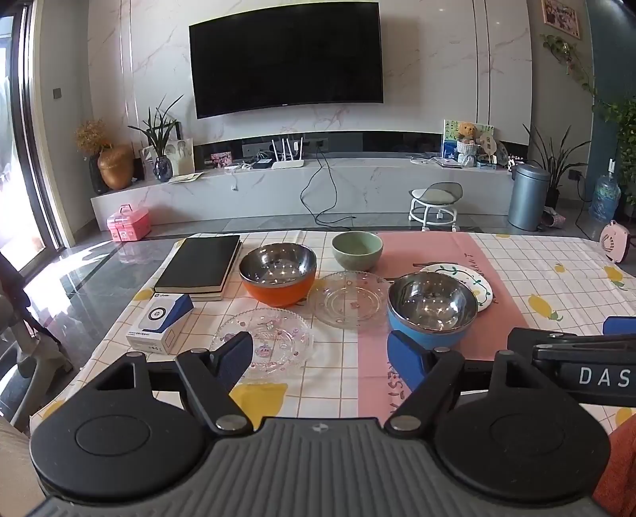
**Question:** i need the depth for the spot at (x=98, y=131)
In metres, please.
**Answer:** 1.644 metres

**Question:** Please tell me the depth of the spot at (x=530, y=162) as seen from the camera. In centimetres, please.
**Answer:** 164.5 centimetres

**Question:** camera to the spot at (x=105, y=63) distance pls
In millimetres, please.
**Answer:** 1471 millimetres

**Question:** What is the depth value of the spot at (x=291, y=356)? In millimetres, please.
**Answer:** 394 millimetres

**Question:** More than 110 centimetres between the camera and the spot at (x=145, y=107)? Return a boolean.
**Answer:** true

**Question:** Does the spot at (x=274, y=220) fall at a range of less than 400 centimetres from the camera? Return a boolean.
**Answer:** true

